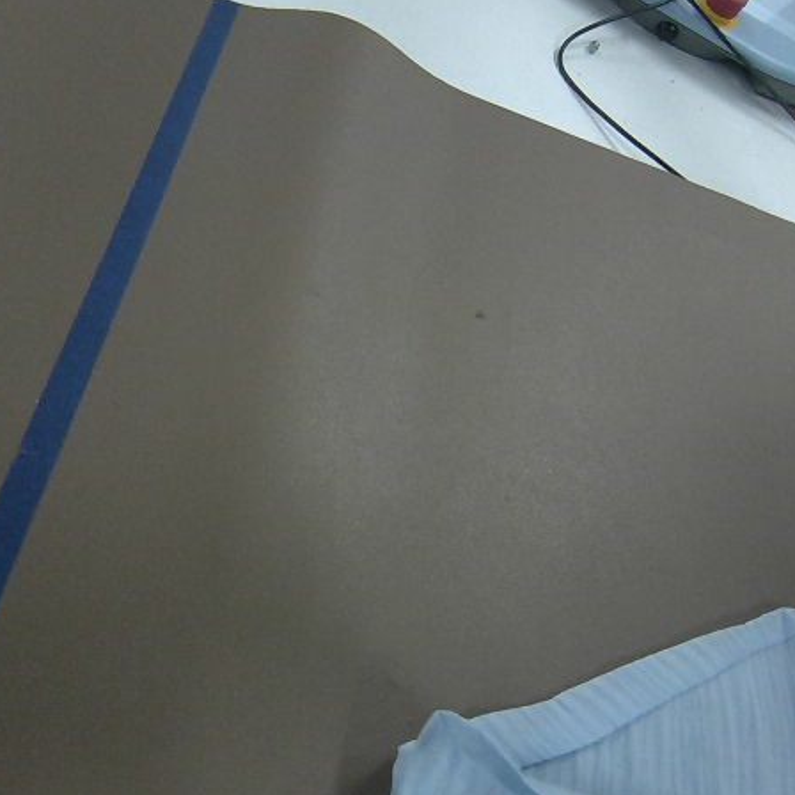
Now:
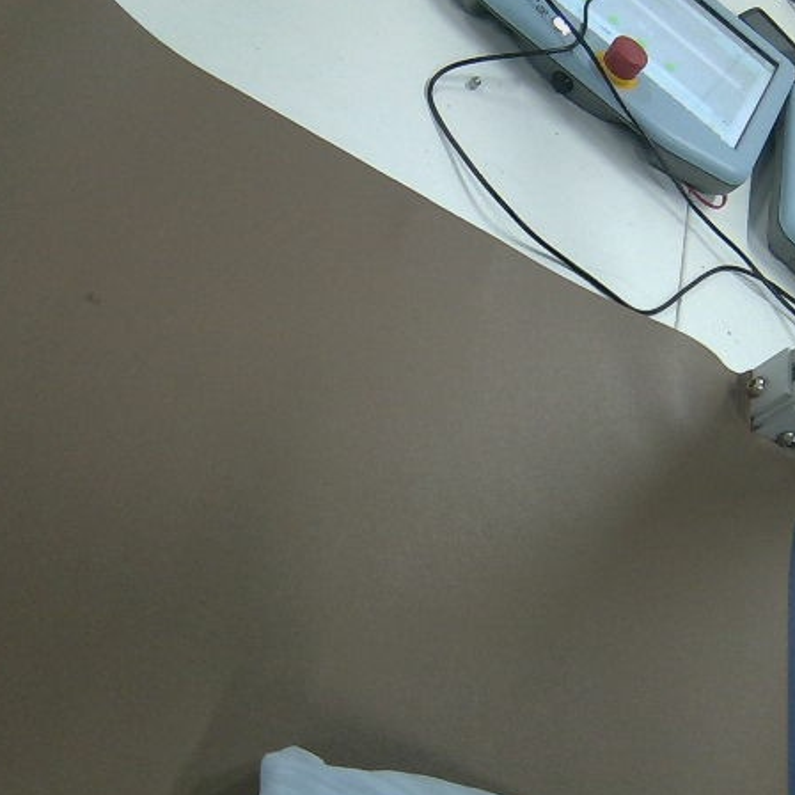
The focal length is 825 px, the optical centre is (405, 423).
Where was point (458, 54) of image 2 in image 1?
[573, 22]
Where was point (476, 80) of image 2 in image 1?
[594, 45]
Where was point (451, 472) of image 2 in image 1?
[775, 408]
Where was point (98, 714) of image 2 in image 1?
[619, 642]
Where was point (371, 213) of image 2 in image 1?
[638, 196]
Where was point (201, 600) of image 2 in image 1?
[649, 544]
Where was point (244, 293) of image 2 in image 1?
[578, 287]
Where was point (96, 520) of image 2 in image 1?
[557, 494]
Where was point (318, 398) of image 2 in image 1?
[662, 365]
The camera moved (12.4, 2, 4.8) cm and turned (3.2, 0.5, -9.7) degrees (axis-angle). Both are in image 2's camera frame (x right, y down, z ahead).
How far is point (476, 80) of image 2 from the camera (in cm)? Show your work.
In image 1: (594, 45)
Lens distortion: small
With the camera's turn undone = (594, 45) rotated by (-3.2, -0.5, 9.7) degrees = (638, 135)
Parallax in x = 638 - 476 = 162 px
Pixels from centre = 638 - 405 = 233 px
Depth = (focal length × move right - pixels from centre × move ahead) / parallax = (825 × 12.4 - 233 × 4.8) / 162 = (10230 - 1118.4) / 162 = 9111.6 / 162 = 56.2 cm
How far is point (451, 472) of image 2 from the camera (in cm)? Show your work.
In image 1: (775, 408)
Lens distortion: small
With the camera's turn undone = (775, 408) rotated by (-3.2, -0.5, 9.7) degrees = (761, 516)
Parallax in x = 761 - 451 = 310 px
Pixels from centre = 761 - 405 = 356 px
Depth = (focal length × move right - pixels from centre × move ahead) / parallax = (825 × 12.4 - 356 × 4.8) / 310 = (10230 - 1708.8) / 310 = 8521.2 / 310 = 27.5 cm
